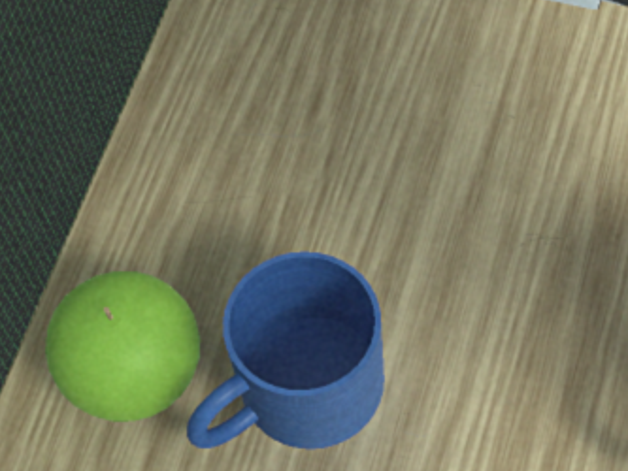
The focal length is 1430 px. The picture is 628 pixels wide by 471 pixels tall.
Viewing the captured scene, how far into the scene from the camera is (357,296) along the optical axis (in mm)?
740

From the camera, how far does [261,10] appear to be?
35.24 inches

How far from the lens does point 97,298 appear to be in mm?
732

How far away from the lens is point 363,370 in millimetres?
698

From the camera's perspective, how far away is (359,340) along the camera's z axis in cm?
78.5

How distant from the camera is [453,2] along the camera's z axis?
0.890 meters

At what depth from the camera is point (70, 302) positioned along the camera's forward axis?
73.8 centimetres
